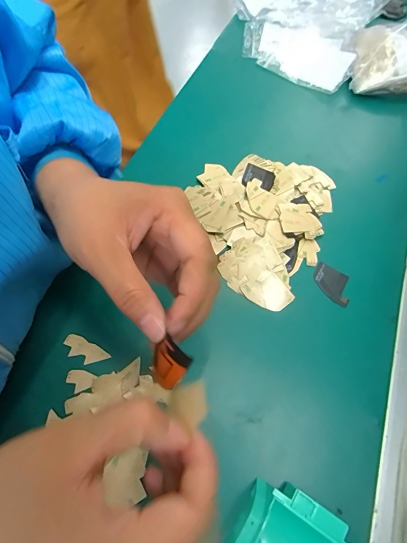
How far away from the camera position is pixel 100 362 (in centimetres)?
26.7

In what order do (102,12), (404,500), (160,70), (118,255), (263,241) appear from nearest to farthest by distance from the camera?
(118,255)
(404,500)
(263,241)
(102,12)
(160,70)

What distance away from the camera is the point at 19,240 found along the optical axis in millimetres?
190

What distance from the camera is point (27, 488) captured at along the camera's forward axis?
0.430 ft

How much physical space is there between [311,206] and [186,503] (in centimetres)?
28.3

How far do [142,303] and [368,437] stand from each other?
7.80 inches

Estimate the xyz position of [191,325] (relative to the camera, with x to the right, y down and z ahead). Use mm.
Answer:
(-6, 30, 186)

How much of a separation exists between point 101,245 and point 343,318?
0.213 meters

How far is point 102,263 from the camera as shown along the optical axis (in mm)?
184

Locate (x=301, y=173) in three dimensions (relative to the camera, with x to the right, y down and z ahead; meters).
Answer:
(0.106, -0.106, 0.363)

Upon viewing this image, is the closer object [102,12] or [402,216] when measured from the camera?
[402,216]

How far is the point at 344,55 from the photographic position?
17.45 inches

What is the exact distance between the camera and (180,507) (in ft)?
0.444

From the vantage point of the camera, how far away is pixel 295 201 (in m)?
0.337

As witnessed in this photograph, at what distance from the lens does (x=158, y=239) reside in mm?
202

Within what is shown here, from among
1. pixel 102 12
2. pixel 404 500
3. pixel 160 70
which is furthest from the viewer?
pixel 160 70

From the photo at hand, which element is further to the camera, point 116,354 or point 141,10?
point 141,10

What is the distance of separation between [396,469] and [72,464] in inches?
8.80

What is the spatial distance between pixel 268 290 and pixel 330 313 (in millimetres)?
57

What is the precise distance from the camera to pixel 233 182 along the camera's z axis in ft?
1.131

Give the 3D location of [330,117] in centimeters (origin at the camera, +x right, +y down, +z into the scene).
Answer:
(15.9, -19.4, 42.3)

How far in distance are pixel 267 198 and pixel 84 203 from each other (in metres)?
0.190

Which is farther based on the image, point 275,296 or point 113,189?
point 275,296
